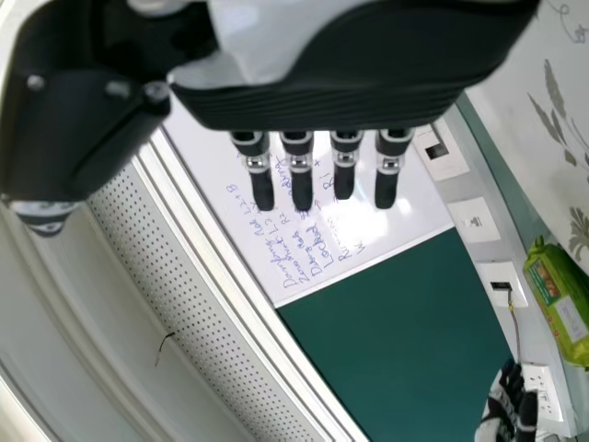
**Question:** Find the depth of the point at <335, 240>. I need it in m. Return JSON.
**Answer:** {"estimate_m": 0.700}

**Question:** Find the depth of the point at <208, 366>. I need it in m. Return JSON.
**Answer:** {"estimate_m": 0.894}

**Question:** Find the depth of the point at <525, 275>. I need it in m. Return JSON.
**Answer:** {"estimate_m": 0.303}

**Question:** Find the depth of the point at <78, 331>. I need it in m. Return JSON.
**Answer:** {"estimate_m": 0.662}

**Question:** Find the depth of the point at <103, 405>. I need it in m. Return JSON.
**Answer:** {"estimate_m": 0.629}

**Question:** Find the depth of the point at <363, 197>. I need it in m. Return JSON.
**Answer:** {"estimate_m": 0.652}

